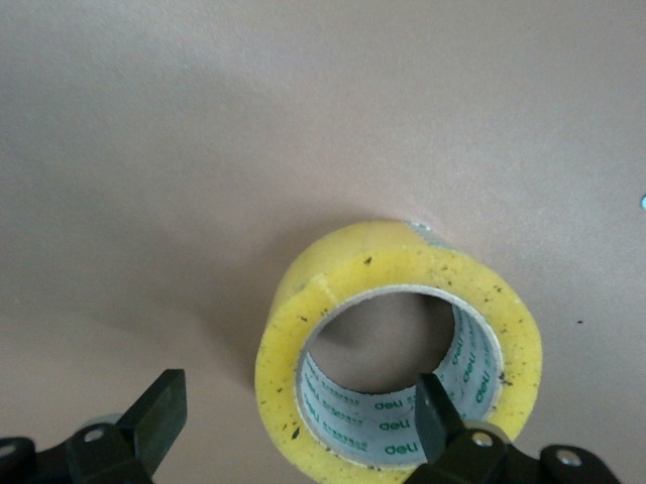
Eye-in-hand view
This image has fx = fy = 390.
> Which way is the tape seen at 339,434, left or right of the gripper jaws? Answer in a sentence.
In this image, the tape seen at 339,434 sits on the gripper's right.
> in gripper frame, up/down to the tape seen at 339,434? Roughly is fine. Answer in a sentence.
In the gripper frame, the tape seen at 339,434's up/down displacement from the approach line is 2 centimeters down.
